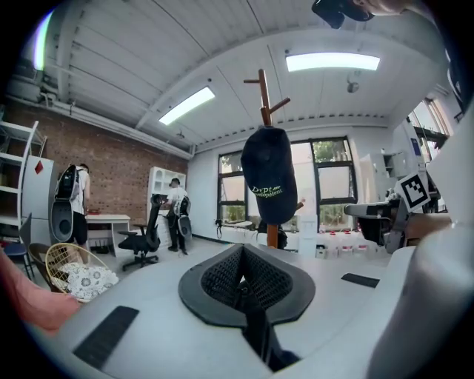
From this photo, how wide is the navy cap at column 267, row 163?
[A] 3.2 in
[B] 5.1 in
B
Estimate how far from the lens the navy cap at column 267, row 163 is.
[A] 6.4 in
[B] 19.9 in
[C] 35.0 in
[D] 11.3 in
D
